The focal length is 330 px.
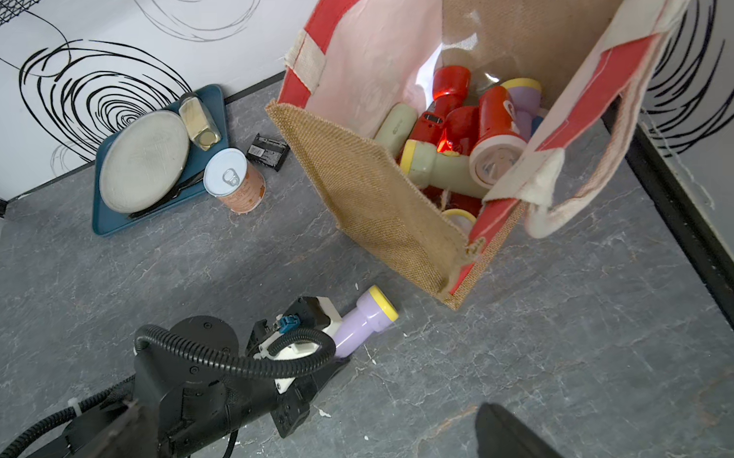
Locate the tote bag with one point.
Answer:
(371, 195)

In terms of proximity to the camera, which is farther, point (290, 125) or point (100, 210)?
point (100, 210)

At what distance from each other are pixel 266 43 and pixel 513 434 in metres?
0.640

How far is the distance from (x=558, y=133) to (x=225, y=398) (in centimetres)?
30.7

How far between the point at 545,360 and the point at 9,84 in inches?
35.44

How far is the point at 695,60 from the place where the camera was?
1.309 ft

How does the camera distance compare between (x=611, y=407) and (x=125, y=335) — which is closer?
(x=611, y=407)

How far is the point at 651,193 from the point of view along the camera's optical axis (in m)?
0.432

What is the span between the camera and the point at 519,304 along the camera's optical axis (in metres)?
0.401

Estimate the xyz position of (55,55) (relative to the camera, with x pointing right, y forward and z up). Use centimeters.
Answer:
(-52.0, 48.1, 27.1)

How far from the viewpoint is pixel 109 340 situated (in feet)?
1.593

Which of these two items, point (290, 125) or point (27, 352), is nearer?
point (290, 125)

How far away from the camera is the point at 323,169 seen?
32.0 cm

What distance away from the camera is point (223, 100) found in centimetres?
59.3

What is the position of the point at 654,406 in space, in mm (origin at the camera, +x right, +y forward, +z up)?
(264, 354, -156)

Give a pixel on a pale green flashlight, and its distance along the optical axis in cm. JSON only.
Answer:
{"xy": [438, 166], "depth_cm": 35.4}

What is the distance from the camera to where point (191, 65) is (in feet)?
1.859

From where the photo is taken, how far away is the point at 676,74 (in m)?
0.423

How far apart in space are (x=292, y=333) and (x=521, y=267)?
274 mm
